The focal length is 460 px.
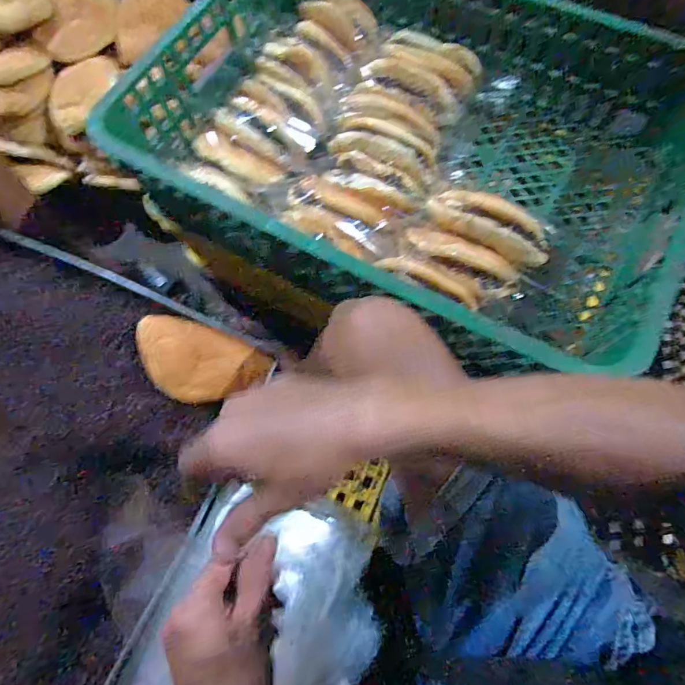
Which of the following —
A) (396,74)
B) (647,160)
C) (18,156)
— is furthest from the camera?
(18,156)

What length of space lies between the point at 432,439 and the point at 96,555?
0.411m

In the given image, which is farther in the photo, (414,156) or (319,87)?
(319,87)

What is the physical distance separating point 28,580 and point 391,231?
1.692 feet

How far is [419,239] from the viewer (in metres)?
0.508

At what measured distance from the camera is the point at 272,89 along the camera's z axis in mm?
599

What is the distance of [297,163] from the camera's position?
1.856ft

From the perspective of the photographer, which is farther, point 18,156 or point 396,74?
point 18,156

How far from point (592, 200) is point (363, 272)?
0.339m

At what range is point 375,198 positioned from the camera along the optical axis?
20.38 inches

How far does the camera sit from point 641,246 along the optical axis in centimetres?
52.5

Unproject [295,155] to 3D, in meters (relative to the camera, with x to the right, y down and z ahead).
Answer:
(-0.058, -0.237, 0.571)

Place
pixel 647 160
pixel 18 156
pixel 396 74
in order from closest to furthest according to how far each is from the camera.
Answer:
pixel 647 160
pixel 396 74
pixel 18 156

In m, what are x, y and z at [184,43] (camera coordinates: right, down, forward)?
(-0.196, -0.375, 0.567)

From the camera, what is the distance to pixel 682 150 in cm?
48.0

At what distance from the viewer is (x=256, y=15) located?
0.618 metres

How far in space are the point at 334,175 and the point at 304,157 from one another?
0.169ft

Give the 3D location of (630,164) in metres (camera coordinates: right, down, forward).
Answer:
(0.341, -0.211, 0.528)

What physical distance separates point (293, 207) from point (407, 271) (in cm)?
16.2

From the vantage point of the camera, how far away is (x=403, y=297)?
0.425 m

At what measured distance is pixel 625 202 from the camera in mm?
535

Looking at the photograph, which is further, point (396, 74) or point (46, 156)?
point (46, 156)

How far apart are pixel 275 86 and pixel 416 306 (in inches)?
15.26
